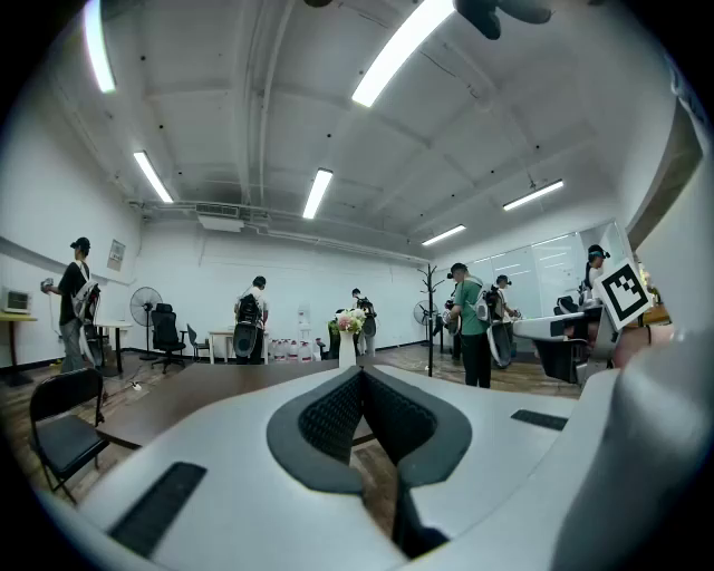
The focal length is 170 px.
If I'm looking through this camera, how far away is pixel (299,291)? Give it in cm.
It's roughly 367.0cm from the lens.
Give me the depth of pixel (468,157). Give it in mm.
Pixel (468,157) sits about 2378mm away.
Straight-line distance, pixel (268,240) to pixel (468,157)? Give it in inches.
Approximately 177.2in.
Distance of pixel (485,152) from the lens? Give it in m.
The depth is 2.169m.
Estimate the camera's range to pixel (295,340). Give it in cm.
327.6cm, roughly.
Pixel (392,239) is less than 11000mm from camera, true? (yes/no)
yes
